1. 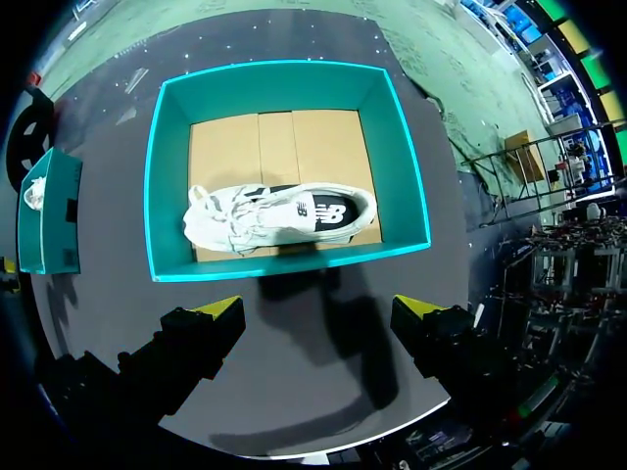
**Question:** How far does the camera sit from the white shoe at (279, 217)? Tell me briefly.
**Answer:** Close to 262 millimetres.

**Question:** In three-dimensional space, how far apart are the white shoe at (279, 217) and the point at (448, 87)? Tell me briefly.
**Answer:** Best guess: 2353 millimetres.

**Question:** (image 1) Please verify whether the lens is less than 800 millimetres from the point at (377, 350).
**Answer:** Yes.

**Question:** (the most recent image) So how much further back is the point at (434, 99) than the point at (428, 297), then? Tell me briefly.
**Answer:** 973 millimetres behind.

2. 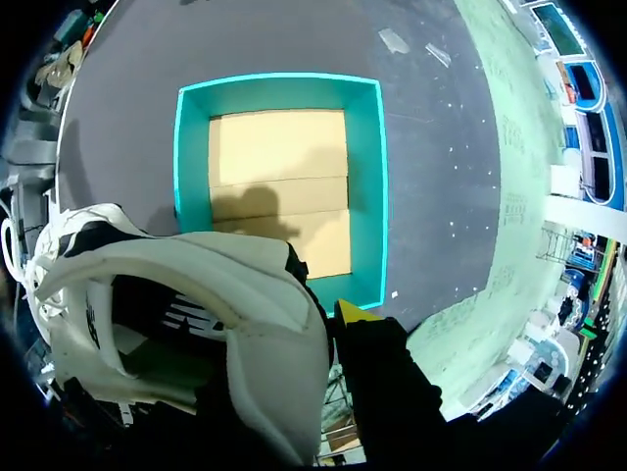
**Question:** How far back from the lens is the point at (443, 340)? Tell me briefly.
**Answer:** Depth: 1765 millimetres.

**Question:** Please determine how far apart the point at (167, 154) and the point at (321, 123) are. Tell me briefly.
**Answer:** That's roughly 327 millimetres.

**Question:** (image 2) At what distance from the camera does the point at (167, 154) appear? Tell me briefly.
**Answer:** 328 millimetres or so.

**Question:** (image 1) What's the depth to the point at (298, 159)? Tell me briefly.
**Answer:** Close to 368 millimetres.

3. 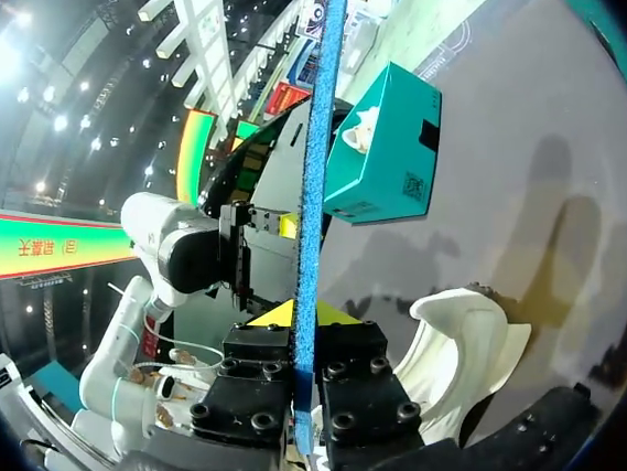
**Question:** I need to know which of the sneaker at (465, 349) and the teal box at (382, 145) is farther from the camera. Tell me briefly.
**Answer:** Probably the teal box.

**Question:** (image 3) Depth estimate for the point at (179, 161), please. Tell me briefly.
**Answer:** It's 5991 millimetres away.

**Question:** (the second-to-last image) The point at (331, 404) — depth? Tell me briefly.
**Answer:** Roughly 1282 millimetres.

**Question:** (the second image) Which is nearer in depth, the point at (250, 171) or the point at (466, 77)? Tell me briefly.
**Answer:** The point at (250, 171).

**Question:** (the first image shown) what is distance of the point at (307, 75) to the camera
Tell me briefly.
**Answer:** 275 millimetres.

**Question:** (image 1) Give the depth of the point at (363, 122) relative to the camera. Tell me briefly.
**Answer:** The point at (363, 122) sits about 386 millimetres away.

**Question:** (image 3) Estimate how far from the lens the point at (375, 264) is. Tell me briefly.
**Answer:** Close to 499 millimetres.

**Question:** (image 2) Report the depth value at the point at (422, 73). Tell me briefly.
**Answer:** Depth: 406 millimetres.

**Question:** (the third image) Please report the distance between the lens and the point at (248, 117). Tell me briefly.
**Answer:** Somewhere near 6590 millimetres.

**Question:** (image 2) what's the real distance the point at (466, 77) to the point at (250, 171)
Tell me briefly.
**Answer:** Just about 764 millimetres.

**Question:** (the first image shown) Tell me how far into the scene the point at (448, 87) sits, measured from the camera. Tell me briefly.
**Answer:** Somewhere near 1491 millimetres.

